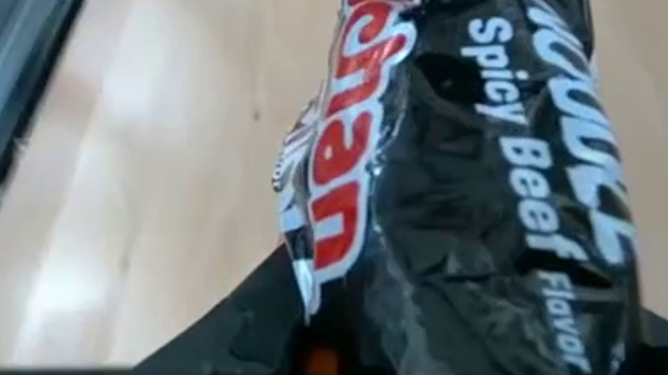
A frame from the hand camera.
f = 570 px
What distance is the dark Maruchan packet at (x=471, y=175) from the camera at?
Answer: 6.6 centimeters.
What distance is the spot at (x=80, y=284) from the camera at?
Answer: 22.2 centimeters.
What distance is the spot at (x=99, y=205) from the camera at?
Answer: 24.3 centimeters.
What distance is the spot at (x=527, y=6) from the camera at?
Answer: 7.5 centimeters.
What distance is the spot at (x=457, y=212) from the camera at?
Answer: 6.4 centimeters.
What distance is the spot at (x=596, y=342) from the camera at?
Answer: 6.2 centimeters.
